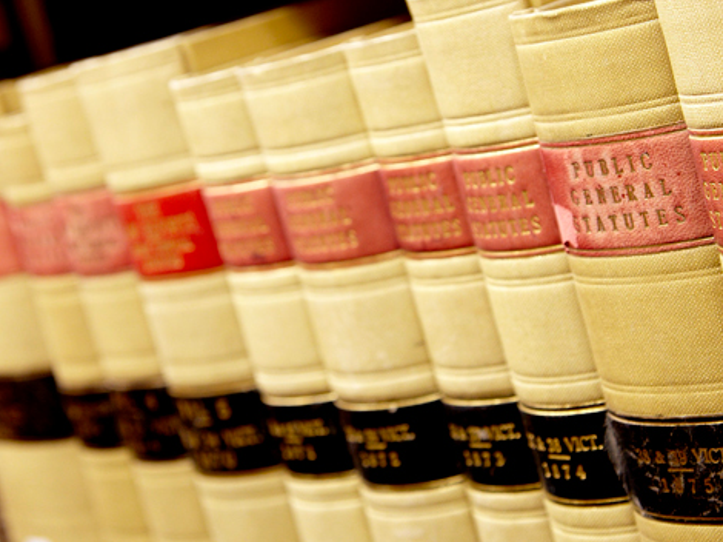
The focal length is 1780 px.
Prompt: How far away from the viewer does the black spine label at (696, 470) sit? I need it in millimetres.
Response: 563 millimetres

